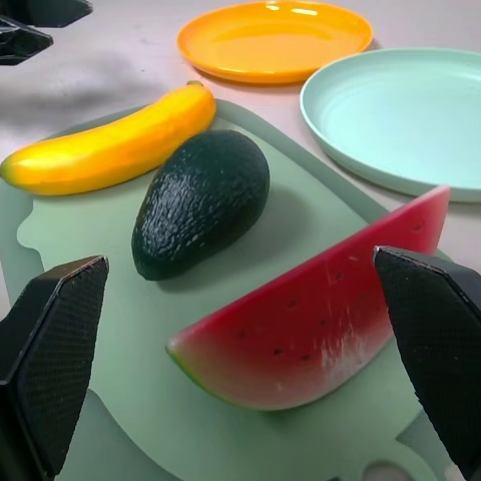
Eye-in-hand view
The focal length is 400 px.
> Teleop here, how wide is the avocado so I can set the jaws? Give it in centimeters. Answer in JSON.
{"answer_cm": 5.3}
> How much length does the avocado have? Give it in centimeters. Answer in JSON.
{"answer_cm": 9.0}
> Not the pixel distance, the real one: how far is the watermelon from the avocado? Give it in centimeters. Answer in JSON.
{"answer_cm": 8.1}
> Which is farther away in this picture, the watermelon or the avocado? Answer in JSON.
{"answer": "avocado"}
